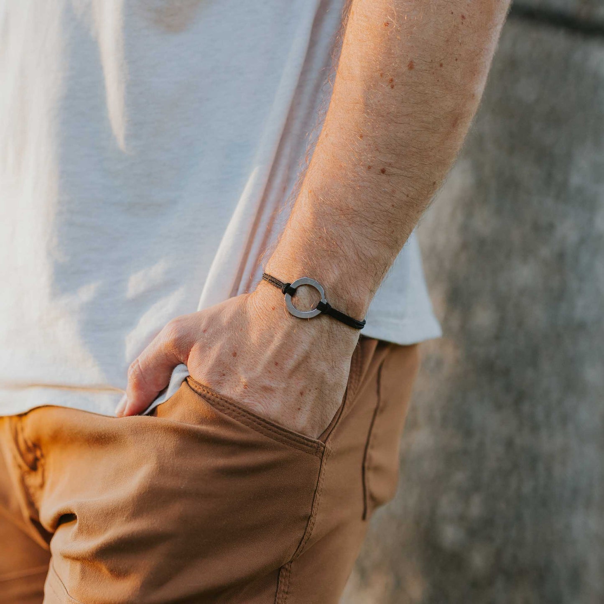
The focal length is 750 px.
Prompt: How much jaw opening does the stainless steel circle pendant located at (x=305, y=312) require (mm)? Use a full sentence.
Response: The physical width of the stainless steel circle pendant located at (x=305, y=312) comes out to 24 mm.

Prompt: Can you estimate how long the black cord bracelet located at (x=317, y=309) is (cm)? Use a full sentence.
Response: The real-world length of the black cord bracelet located at (x=317, y=309) comes to approximately 6.5 cm.

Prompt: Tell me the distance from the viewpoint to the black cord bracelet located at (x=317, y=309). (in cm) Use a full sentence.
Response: In camera coordinates, the black cord bracelet located at (x=317, y=309) has a depth of 43.2 cm.

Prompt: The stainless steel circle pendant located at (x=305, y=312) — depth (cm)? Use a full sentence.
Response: The stainless steel circle pendant located at (x=305, y=312) sits 43.2 cm from the camera.

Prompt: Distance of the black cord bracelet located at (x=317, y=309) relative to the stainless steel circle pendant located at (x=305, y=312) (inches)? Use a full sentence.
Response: As the crow flies, the stainless steel circle pendant located at (x=305, y=312) to the black cord bracelet located at (x=317, y=309) is 0.3 in.

